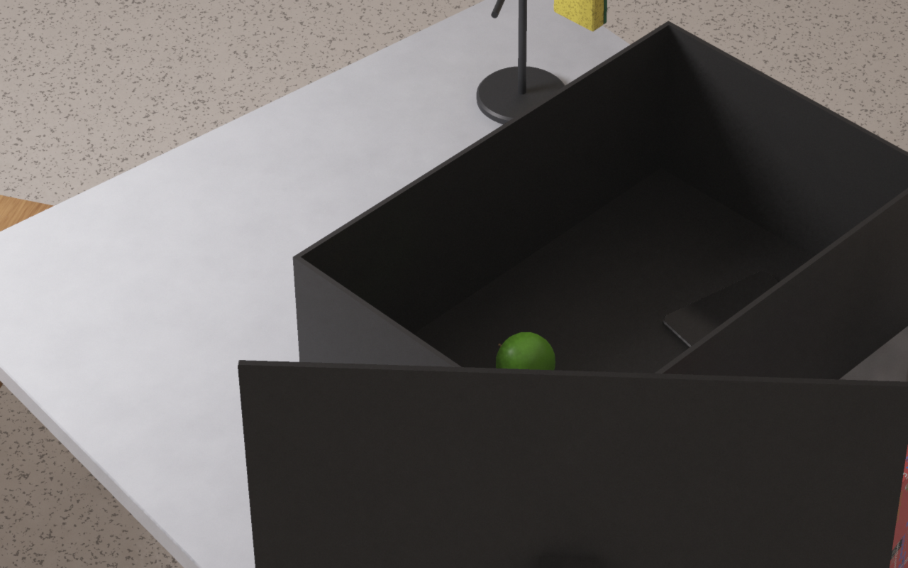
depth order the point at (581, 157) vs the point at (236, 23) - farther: the point at (236, 23)
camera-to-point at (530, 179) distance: 304 centimetres
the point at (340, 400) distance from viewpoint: 226 centimetres
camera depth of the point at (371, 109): 333 centimetres
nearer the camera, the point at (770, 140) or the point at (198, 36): the point at (770, 140)
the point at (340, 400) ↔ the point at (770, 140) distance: 96 centimetres
